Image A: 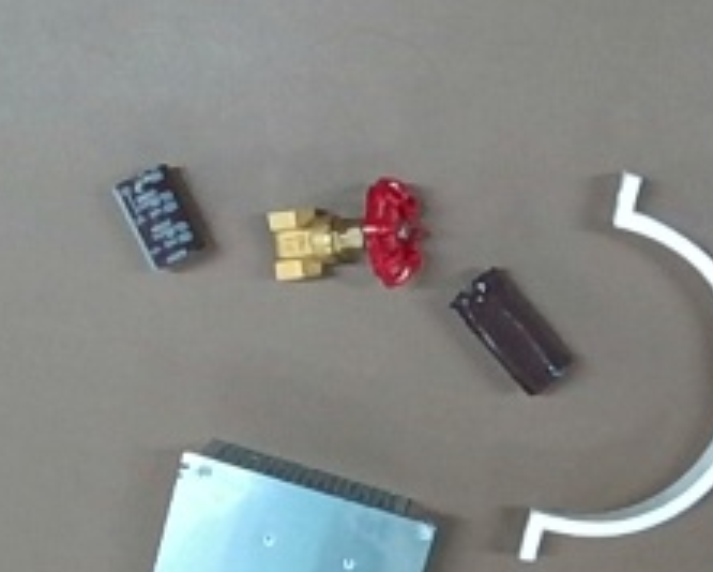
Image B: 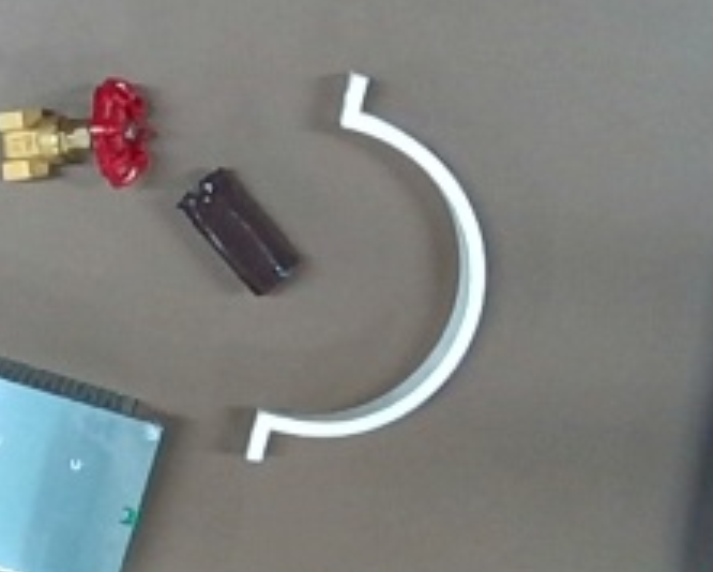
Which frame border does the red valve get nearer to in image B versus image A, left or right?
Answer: left
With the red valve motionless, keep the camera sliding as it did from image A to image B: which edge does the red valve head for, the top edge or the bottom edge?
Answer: the top edge
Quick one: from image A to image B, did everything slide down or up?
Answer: up
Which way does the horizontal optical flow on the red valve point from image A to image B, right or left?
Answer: left
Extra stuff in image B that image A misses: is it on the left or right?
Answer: right
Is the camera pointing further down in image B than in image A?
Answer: yes
